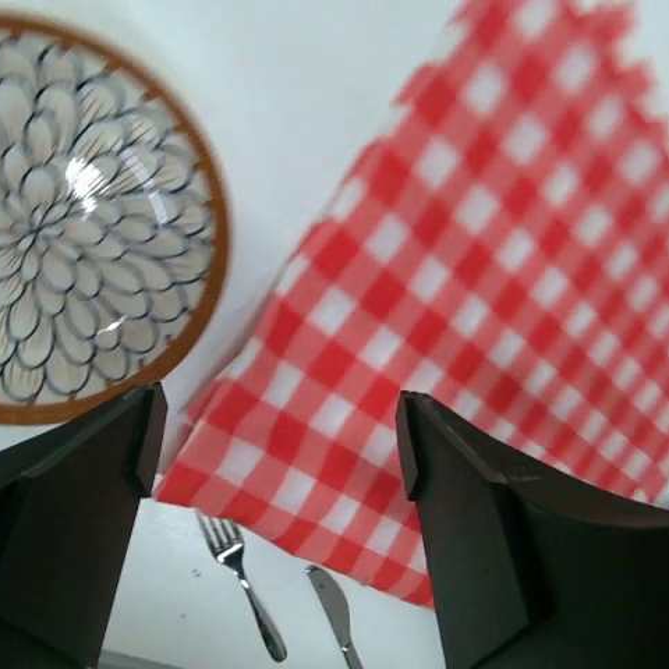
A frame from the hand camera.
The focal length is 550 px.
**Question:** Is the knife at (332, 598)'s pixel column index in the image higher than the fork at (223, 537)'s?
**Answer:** Yes

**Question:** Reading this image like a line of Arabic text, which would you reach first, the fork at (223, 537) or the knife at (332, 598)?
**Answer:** The knife

